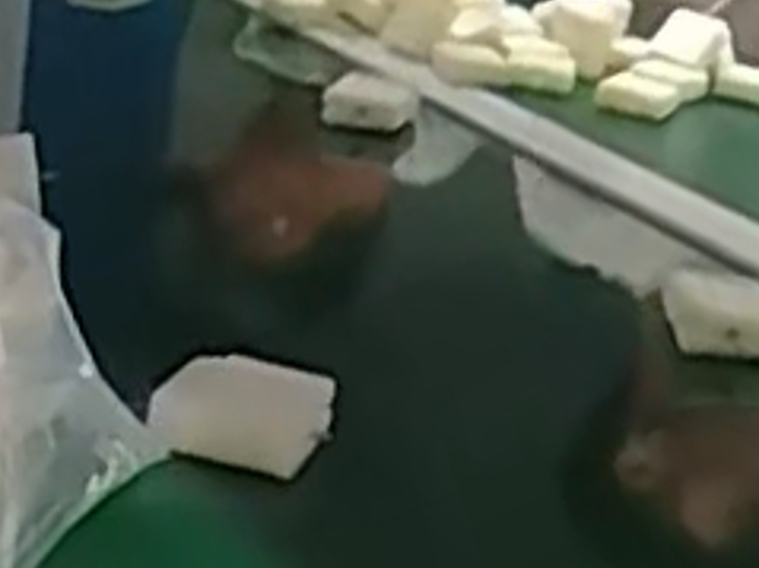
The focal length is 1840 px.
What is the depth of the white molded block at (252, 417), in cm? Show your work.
Edge pixels: (153, 391), (329, 435)
True size ≈ 5.6 cm
Size in pixels = √((329 - 153)² + (435 - 391)²) = 181 px
Depth = focal length · true size / size in pixels = 1840 · 5.6 / 181 = 56.9 cm
